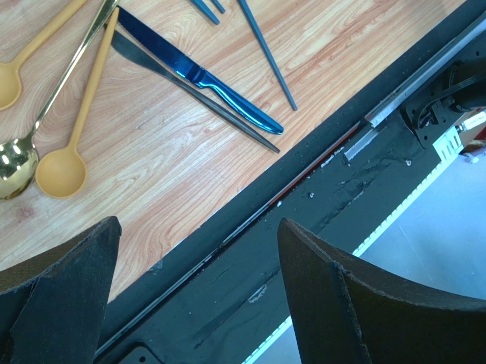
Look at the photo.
Along the gripper's forward direction, how far do the fingertips have left to the blue knife at <198, 72>? I need it in cm.
21.2
Is the pointing axis of your fingers within 3 centimeters of the blue knife at <198, 72>? (Y/N)
N
